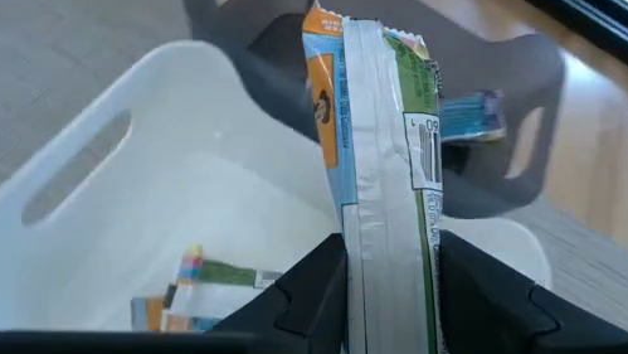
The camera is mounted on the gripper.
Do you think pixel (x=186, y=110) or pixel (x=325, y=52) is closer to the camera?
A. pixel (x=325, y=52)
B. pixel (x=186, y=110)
A. pixel (x=325, y=52)
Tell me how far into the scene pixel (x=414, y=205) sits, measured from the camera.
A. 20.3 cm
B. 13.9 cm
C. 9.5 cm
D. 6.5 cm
C. 9.5 cm
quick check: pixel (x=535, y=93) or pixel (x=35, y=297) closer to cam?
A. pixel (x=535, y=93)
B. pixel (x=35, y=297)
B. pixel (x=35, y=297)
